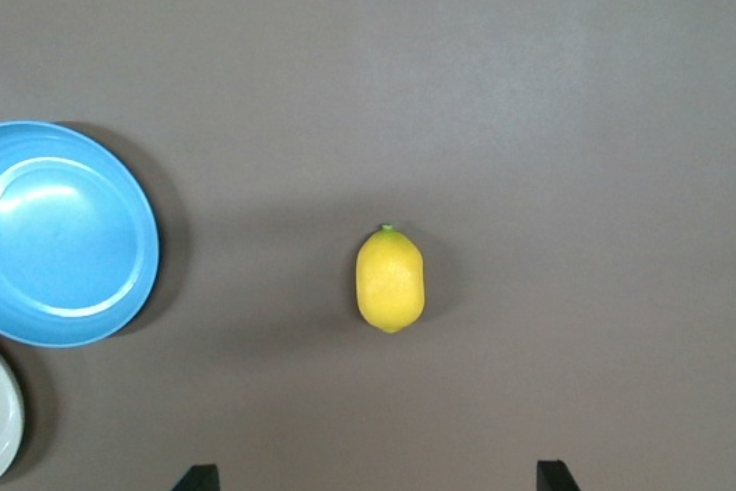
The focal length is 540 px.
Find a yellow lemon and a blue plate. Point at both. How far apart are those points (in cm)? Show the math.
Yellow lemon: pixel (388, 281), depth ≈ 43.9 cm
Blue plate: pixel (59, 232), depth ≈ 47.7 cm
Offset in the image plane ≈ 30.0 cm
Depth offset = 47.7 - 43.9 = 3.8 cm
Straight-line distance = √(offset in the image plane² + depth offset²) = √(30.0² + 3.8²) = 30.2 cm
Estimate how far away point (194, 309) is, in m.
0.503
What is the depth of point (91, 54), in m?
0.451
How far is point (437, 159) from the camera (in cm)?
47.4
